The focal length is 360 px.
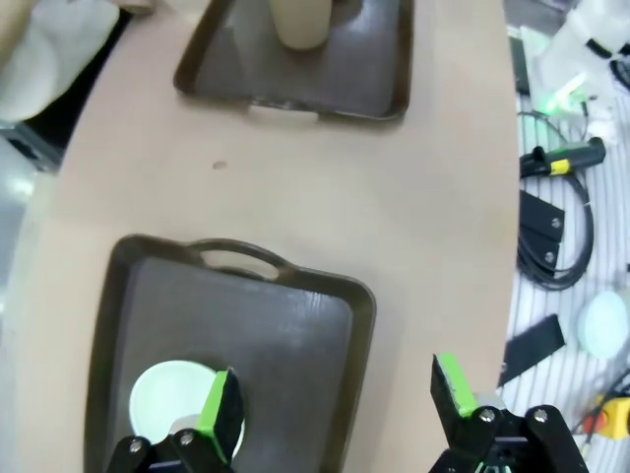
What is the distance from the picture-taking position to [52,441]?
32.7cm

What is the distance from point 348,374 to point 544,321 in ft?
1.191

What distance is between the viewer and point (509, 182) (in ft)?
1.274

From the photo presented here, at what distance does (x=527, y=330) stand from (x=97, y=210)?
0.634 meters

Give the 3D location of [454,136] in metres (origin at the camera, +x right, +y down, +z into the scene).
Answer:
(0.169, -0.128, 0.400)

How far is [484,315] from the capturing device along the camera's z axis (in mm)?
360

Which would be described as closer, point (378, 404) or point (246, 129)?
point (378, 404)

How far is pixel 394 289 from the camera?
0.366 metres

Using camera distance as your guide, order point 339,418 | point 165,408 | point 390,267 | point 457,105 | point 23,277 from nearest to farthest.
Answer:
point 165,408, point 339,418, point 390,267, point 457,105, point 23,277

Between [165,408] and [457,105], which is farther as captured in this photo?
[457,105]

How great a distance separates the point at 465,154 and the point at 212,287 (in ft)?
1.074

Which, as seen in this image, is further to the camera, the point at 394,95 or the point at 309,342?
the point at 394,95

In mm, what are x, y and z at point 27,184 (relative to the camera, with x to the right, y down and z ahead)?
(-1388, -277, 1311)

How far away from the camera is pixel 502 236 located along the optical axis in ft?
1.233

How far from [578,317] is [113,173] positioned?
745mm

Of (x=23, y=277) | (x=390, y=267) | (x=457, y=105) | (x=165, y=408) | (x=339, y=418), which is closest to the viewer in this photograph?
(x=165, y=408)

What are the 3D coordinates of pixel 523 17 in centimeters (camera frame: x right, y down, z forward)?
(117.4, -126.7, 148.2)

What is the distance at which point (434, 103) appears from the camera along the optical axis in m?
0.408

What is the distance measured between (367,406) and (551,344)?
1.158ft

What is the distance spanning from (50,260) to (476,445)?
48.6 centimetres

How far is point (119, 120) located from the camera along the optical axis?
1.338ft

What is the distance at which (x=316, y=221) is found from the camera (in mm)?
380

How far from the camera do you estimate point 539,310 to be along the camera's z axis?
1.637 feet
